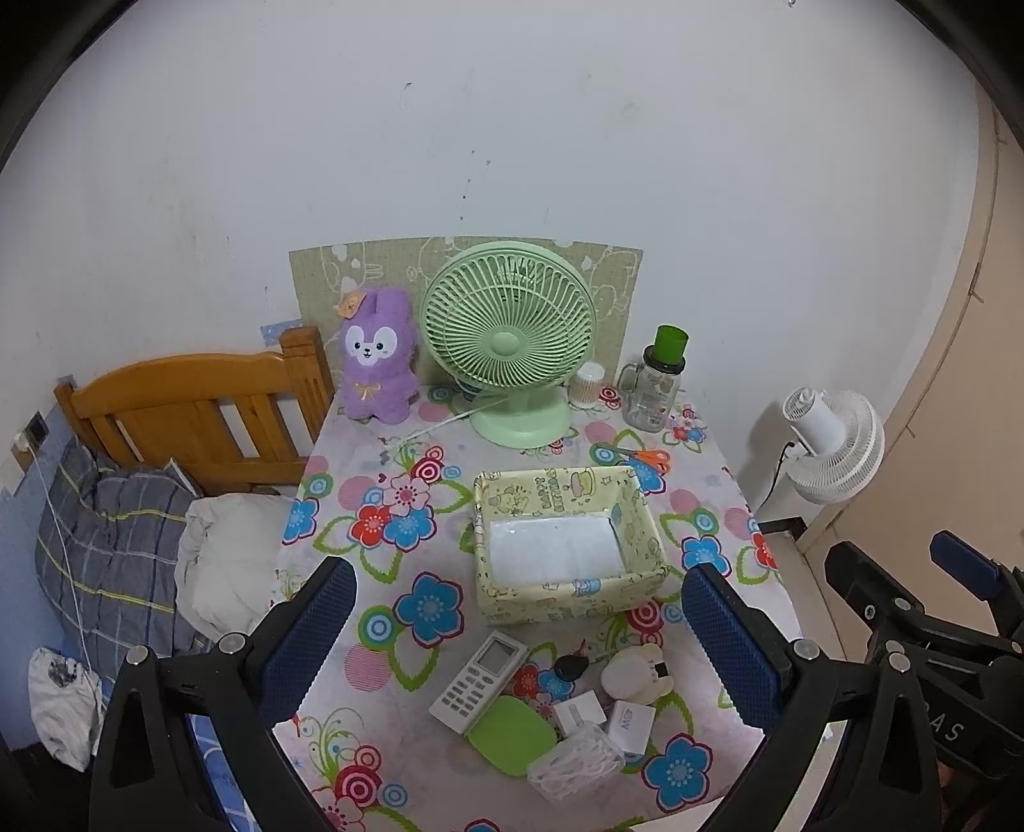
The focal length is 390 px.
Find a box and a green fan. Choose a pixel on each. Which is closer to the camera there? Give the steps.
Box: at (570, 504), depth ≈ 50.3 cm
Green fan: at (506, 316), depth ≈ 42.6 cm
Depths: 42.6 < 50.3
Closer to the camera: green fan
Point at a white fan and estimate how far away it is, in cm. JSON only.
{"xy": [840, 431], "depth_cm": 67.0}
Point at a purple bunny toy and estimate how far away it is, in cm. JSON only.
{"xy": [378, 336], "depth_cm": 58.2}
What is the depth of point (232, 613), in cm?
44.4
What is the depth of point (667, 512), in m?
0.551
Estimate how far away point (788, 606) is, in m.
0.431
